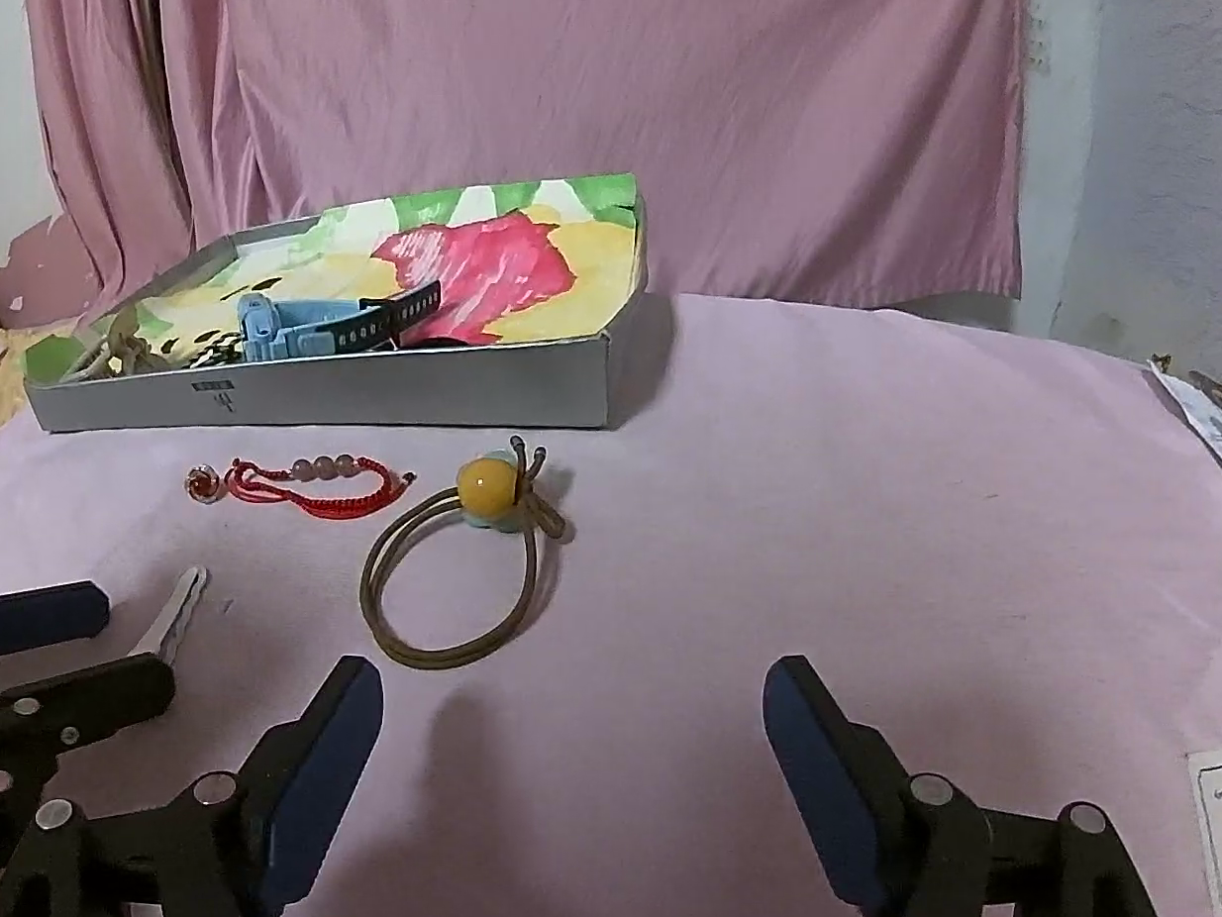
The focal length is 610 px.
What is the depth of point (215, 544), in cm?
18.6
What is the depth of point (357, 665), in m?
0.104
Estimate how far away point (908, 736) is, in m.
0.122
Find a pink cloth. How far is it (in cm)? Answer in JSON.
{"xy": [570, 908], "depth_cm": 10.2}
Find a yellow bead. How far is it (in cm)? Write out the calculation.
Pixel: (488, 483)
Edges: (486, 458), (486, 521)
Apparent size = 521 - 458 = 63 px
Real size: about 1.8 cm
Distance = focal length * real size / apparent size = 610 * 1.8 / 63 = 17.4 cm
